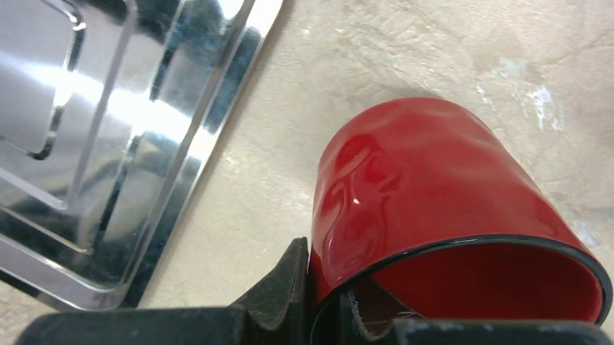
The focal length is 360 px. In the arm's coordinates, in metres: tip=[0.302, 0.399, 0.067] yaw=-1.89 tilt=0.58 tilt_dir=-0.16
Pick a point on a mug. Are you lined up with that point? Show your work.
Mug: at (432, 192)
Where the gripper would land: (321, 269)
Gap right in the picture ≈ 0.036 m
Gap up in the picture ≈ 0.039 m
Picture right, in the arm's axes = (cos(yaw), sin(yaw)) = (cos(-1.89), sin(-1.89)) = (-0.314, -0.949)
Picture up, in the arm's axes = (-sin(yaw), cos(yaw)) = (0.949, -0.314)
Move = gap right · picture right + gap up · picture up = 0.036 · (-0.314, -0.949) + 0.039 · (0.949, -0.314) = (0.026, -0.046) m
New position = tip + move = (0.302, 0.399) + (0.026, -0.046) = (0.328, 0.353) m
Length of the move = √(0.026² + (-0.046)²) = 0.053 m
Lined up (within 0.02 m)? 0.053 ≥ 0.02, so no
